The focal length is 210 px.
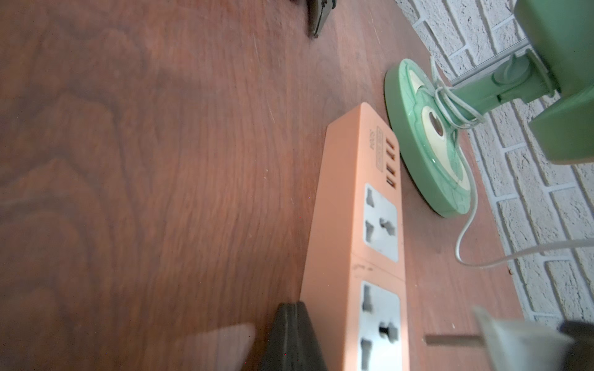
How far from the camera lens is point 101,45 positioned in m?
0.075

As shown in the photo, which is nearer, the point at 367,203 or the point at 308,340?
the point at 308,340

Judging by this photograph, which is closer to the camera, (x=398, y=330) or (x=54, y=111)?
(x=54, y=111)

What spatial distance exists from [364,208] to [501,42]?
2.491ft

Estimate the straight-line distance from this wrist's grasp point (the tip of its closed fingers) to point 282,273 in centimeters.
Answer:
1.4

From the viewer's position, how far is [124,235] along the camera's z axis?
67 mm

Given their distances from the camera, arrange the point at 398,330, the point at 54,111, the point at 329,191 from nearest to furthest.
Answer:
1. the point at 54,111
2. the point at 398,330
3. the point at 329,191

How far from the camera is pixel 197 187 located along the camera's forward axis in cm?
8.5

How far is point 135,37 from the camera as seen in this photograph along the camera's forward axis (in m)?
0.083

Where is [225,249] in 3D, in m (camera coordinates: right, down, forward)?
(-0.028, 0.023, 0.086)

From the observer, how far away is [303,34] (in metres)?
0.162

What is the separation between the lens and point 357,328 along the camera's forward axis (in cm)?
7.8

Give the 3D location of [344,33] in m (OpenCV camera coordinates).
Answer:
(0.053, -0.150, 0.214)

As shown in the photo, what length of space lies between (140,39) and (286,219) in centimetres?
9.6

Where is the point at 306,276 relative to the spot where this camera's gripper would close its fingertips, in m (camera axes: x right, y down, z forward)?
(0.006, -0.010, 0.008)

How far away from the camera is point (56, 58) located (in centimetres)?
6.7

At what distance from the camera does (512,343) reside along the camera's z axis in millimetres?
56

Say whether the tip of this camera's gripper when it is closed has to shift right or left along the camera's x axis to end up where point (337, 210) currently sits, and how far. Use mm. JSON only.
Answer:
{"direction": "right", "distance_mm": 23}

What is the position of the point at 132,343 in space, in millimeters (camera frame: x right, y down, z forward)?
(-48, 44, 62)

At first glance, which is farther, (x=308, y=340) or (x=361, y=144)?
(x=361, y=144)

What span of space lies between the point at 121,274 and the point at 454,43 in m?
0.785

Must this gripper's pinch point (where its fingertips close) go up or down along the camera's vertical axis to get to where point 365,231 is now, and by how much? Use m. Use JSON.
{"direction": "up", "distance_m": 0.032}

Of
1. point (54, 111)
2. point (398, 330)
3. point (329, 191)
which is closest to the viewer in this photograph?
point (54, 111)

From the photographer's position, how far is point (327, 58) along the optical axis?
0.177 metres

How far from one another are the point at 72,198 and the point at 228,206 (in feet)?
0.156

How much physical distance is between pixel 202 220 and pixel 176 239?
0.036ft

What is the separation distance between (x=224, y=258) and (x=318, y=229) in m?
0.050
